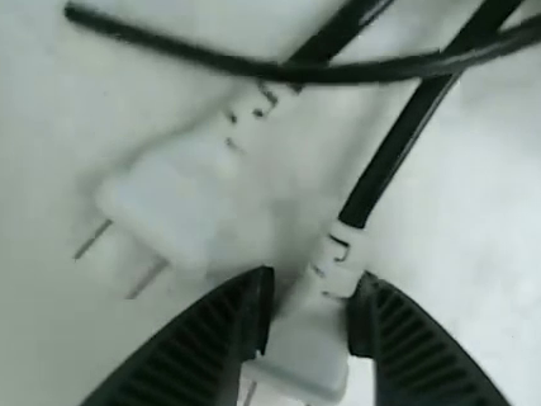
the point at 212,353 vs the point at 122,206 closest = the point at 212,353
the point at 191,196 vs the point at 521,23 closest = the point at 521,23
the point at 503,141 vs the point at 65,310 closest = the point at 503,141
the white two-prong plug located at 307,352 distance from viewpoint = 13.0 cm
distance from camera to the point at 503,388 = 14.4 cm
